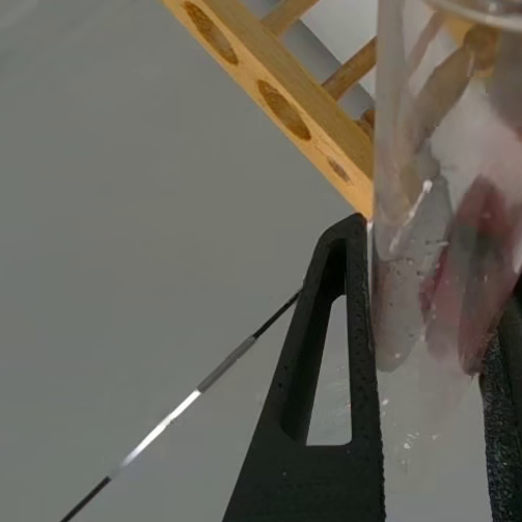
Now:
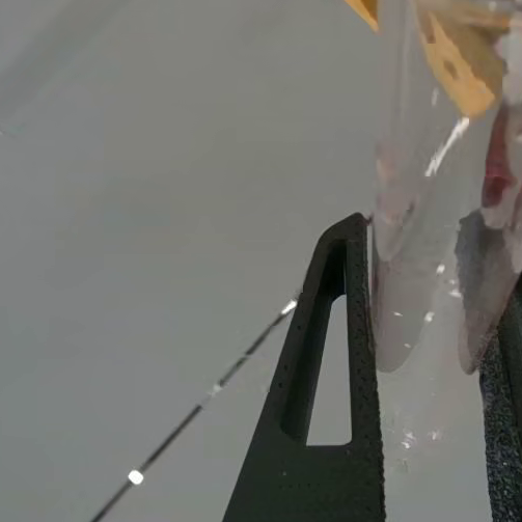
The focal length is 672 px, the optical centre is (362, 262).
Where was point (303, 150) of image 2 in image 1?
[226, 229]
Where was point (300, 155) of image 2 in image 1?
[223, 232]
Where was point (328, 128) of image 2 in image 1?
[253, 208]
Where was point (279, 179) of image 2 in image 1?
[199, 255]
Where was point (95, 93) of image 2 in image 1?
[14, 154]
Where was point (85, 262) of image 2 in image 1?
out of view
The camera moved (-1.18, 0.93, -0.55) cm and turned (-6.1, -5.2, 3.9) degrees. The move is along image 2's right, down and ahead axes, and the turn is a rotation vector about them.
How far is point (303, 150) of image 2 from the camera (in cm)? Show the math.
In image 1: (226, 229)
Lens distortion: small
Corrected for the turn = (226, 229) rotated by (6.1, 5.2, -3.9) degrees = (283, 165)
Parallax in x = 283 − 303 = -20 px
Pixels from centre = 283 − 362 = -79 px
Depth = (focal length × move right − pixels from centre × move ahead) ÷ parallax = (672 × (-1.18) − (-79) × (-0.55)) ÷ (-20) = (-792.96 − 43.45) ÷ (-20) = -836.41 ÷ (-20) = 41.8 cm
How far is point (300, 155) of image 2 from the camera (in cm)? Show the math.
In image 1: (223, 232)
Lens distortion: small
Corrected for the turn = (223, 232) rotated by (6.1, 5.2, -3.9) degrees = (280, 168)
Parallax in x = 280 − 300 = -20 px
Pixels from centre = 280 − 362 = -82 px
Depth = (focal length × move right − pixels from centre × move ahead) ÷ parallax = (672 × (-1.18) − (-82) × (-0.55)) ÷ (-20) = (-792.96 − 45.1) ÷ (-20) = -838.06 ÷ (-20) = 41.9 cm
